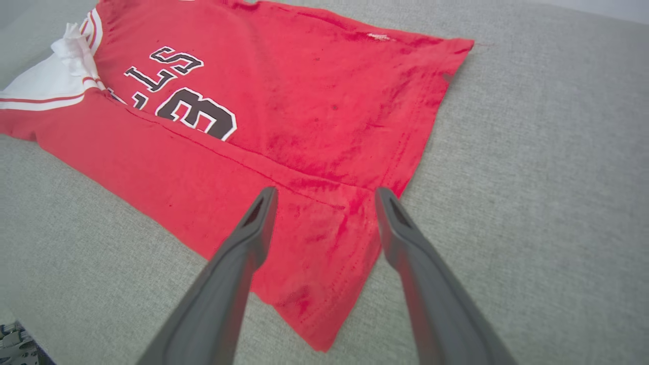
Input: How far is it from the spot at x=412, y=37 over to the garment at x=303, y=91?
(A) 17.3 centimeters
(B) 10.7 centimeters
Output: B
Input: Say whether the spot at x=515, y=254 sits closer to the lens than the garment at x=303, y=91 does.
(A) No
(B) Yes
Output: B
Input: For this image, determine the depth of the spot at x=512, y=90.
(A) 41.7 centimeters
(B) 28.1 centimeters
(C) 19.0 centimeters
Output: C
